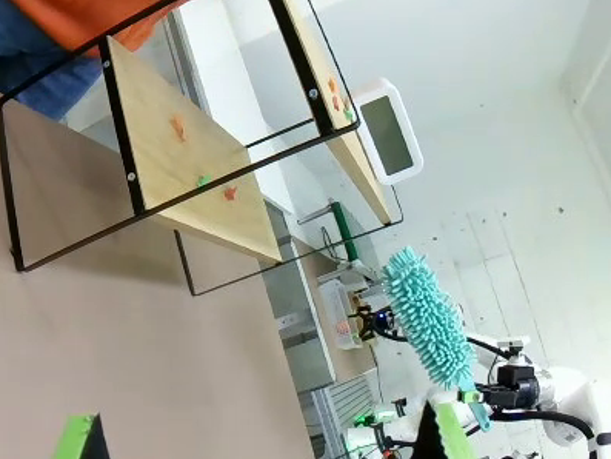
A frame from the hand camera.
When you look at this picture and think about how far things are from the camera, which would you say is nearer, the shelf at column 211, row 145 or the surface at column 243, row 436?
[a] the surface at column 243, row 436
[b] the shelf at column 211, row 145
b
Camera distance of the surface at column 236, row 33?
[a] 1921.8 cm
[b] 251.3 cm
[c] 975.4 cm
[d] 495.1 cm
b
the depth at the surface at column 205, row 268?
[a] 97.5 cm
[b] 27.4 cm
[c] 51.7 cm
a
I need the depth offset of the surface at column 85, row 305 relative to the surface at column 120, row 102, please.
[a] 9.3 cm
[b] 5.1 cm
a
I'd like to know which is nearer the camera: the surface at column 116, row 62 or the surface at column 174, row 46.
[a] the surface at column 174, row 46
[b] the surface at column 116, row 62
b
